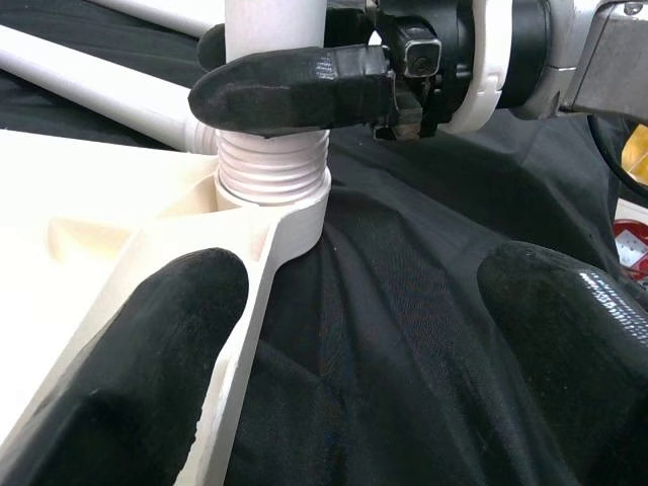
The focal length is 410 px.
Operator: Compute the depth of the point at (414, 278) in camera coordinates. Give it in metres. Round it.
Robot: 0.22
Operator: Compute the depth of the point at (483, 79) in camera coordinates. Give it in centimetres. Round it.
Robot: 15
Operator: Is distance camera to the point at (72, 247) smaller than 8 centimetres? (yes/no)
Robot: no
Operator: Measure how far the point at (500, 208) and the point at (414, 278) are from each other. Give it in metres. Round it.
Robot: 0.09
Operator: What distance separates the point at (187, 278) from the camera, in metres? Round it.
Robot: 0.08
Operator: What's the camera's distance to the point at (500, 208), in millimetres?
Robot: 267
